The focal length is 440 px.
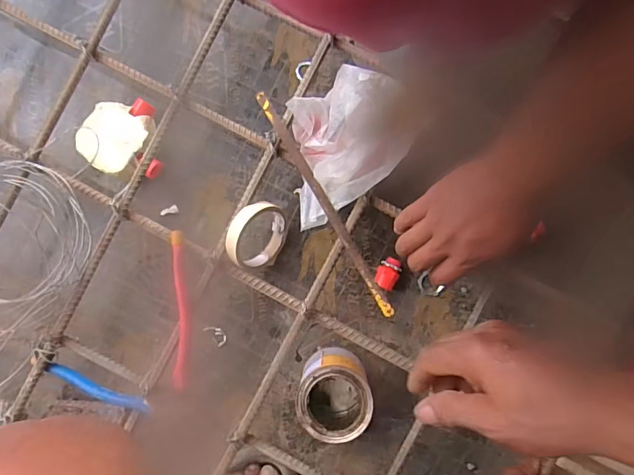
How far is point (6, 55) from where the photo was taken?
0.612 metres

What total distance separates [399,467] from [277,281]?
266 millimetres

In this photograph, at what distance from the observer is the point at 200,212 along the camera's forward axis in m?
0.598

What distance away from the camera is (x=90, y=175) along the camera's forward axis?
23.39 inches

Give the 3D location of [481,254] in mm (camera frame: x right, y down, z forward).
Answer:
(155, 16, 416)

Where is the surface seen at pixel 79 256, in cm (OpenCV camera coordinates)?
(-29.0, 2.3, 52.7)

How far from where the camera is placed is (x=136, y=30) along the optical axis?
60.8 centimetres

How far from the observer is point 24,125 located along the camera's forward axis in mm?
609

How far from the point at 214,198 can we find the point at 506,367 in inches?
16.99

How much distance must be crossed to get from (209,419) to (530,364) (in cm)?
44.4

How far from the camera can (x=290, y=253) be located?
0.591 m

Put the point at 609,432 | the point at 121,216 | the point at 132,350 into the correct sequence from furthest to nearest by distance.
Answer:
the point at 132,350 → the point at 121,216 → the point at 609,432

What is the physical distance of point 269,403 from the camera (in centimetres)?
58.2

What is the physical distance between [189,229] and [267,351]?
0.198 metres

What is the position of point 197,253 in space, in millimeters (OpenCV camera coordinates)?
(-149, 20, 544)

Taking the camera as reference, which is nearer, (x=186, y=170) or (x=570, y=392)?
(x=570, y=392)

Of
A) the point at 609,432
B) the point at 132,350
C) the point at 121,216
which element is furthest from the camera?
the point at 132,350

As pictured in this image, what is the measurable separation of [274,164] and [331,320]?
22.4cm

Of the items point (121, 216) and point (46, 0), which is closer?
point (121, 216)

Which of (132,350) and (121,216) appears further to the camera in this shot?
(132,350)

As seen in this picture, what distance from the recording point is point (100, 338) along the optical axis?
585 mm

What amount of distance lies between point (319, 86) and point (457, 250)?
1.015 feet

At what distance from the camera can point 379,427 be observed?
0.591m
